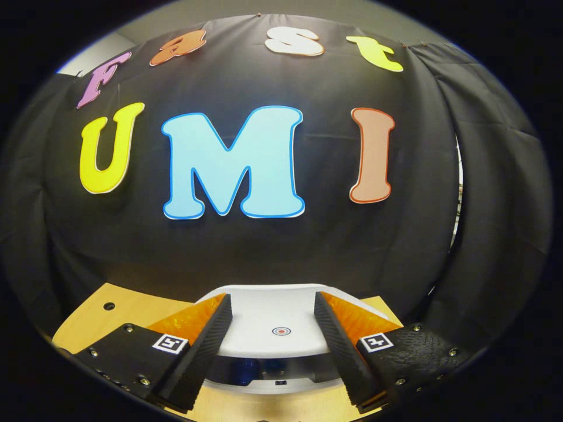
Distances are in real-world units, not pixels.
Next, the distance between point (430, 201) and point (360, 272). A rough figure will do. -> 367 millimeters.
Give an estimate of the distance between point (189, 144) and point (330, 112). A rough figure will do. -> 348 millimeters.
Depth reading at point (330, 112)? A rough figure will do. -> 389 millimeters.
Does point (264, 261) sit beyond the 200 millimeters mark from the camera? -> Yep.
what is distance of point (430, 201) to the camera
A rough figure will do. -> 468 millimeters.
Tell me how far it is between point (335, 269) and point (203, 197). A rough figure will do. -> 443 millimeters.
